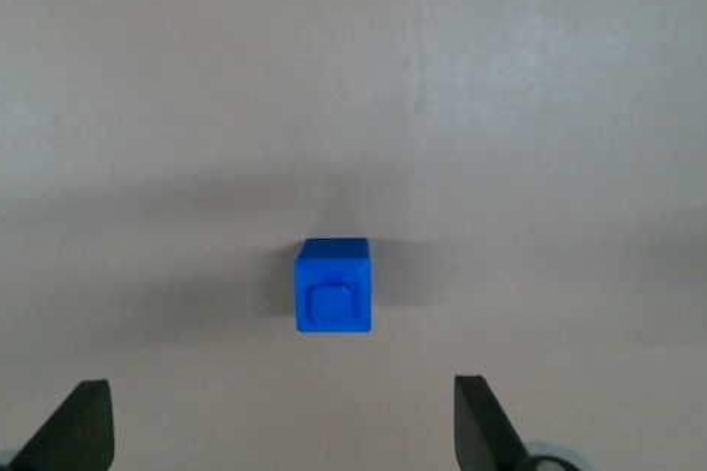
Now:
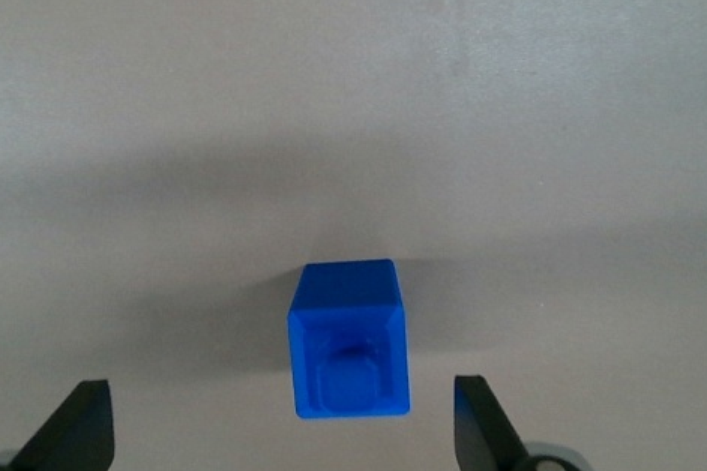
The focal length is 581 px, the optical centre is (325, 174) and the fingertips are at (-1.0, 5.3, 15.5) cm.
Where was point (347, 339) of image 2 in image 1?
[332, 279]
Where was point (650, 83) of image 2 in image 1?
[550, 125]
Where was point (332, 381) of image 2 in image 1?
[322, 302]
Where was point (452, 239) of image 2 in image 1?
[410, 226]
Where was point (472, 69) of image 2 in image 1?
[428, 109]
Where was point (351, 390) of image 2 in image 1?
[334, 308]
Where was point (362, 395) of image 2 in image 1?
[341, 312]
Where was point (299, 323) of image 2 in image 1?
[302, 268]
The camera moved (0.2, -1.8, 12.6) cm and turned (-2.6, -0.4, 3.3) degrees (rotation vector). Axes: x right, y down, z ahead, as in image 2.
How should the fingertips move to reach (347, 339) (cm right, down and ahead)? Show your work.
Match in image 1: (332, 279)
Lens distortion: small
Corrected for the turn = (332, 279) rotated by (2.6, 0.4, -3.3) degrees = (341, 251)
Disparity in y = 251 - 339 = -88 px
Pixels from centre = 251 - 174 = 77 px
Depth = (focal length * move down - pixels from centre * move ahead) / disparity = (581 * (-1.8) - 77 * 12.6) / (-88) = (-1045.8 - 970.2) / (-88) = -2016 / (-88) = 22.9 cm
Right of the camera = (x - centre x) * depth / focal length = (347 - 325) * 22.9 / 581 = 0.9 cm
Down from the camera = (y - centre y) * depth / focal length = (339 - 174) * 22.9 / 581 = 6.5 cm
Offset = (right, down, depth) - fingertips = (0.9, 6.5, 22.9) - (-1.0, 5.3, 15.5) = (1.9, 1.2, 7.4) cm
Between the fingers? no
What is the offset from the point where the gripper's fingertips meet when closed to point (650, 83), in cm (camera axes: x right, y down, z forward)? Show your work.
Match in image 1: (550, 125)
Lens distortion: small
Corrected for the turn = (550, 125) rotated by (2.6, 0.4, -3.3) degrees = (552, 85)
Disparity in x = 552 - 650 = -98 px
Pixels from centre = 552 - 325 = 227 px
Depth = (focal length * move right - pixels from centre * move ahead) / disparity = (581 * 0.2 - 227 * 12.6) / (-98) = (116.2 - 2860.2) / (-98) = -2744 / (-98) = 28.0 cm
Right of the camera ≈ 15.9 cm
Down from the camera ≈ -4.5 cm
Offset = (right, down, depth) - fingertips = (15.9, -4.5, 28.0) - (-1.0, 5.3, 15.5) = (16.9, -9.8, 12.5) cm
Between the fingers? no
